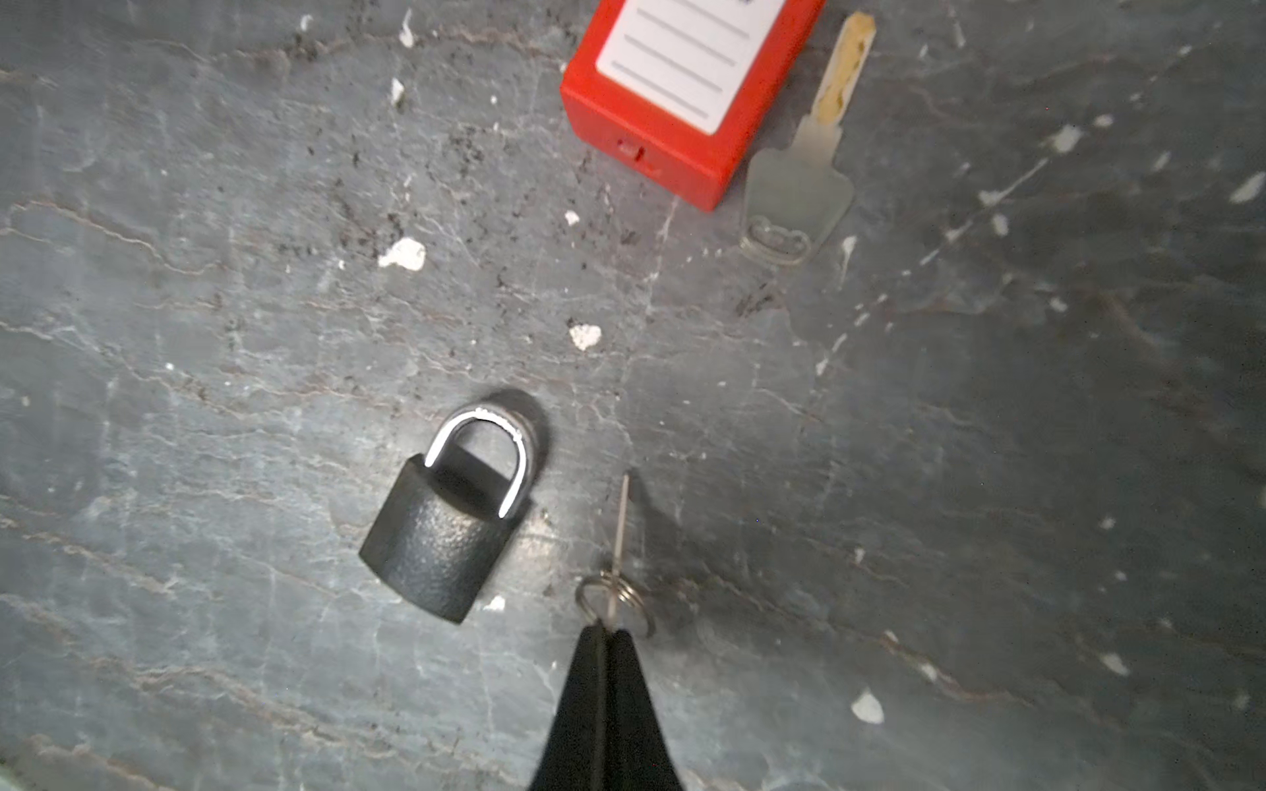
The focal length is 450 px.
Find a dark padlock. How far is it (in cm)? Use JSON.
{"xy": [446, 523], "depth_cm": 10.8}
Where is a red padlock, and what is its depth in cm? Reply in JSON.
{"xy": [679, 70], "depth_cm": 8.6}
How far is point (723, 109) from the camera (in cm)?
8.6
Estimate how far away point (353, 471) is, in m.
0.124
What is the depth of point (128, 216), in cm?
12.6
